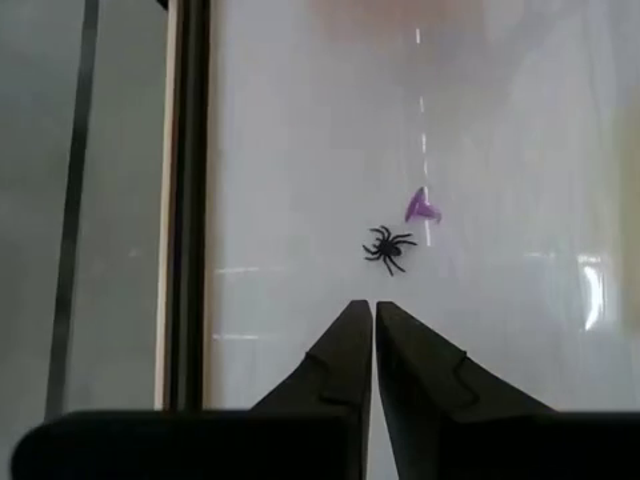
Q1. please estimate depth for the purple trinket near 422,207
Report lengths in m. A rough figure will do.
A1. Approx. 0.28 meters

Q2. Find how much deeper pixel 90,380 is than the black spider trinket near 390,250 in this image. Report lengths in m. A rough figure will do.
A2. Approx. 1.11 meters

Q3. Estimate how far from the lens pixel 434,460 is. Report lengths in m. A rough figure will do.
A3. Approx. 0.06 meters

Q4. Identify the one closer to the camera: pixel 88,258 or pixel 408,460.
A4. Pixel 408,460

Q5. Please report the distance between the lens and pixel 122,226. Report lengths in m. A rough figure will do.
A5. Approx. 1.45 meters

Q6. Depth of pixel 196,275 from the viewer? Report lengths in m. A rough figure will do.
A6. Approx. 0.32 meters

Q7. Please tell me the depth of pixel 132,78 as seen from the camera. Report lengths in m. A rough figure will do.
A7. Approx. 1.54 meters

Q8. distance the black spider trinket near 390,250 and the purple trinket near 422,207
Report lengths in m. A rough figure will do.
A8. Approx. 0.03 meters

